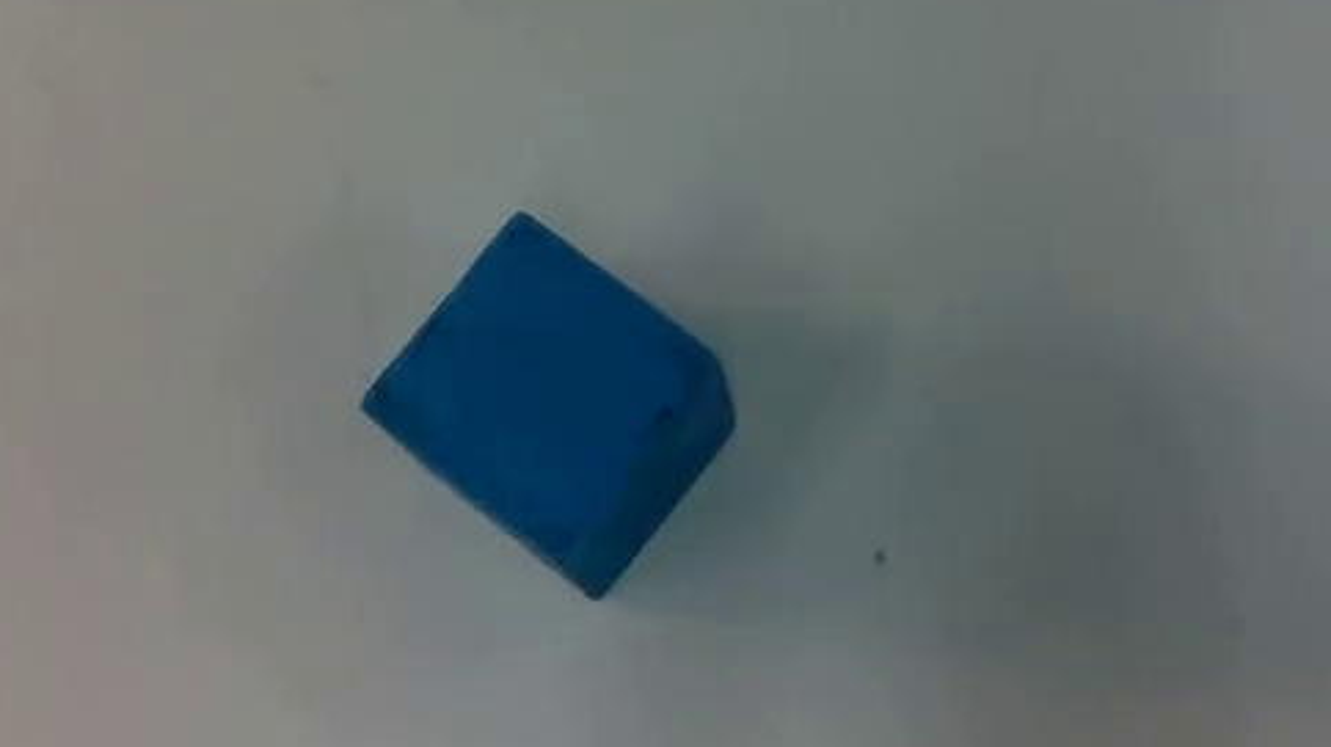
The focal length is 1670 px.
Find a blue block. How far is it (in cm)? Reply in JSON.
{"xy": [544, 390], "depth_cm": 31.5}
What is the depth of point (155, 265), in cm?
38.7
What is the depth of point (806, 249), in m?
0.38
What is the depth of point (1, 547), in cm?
37.2
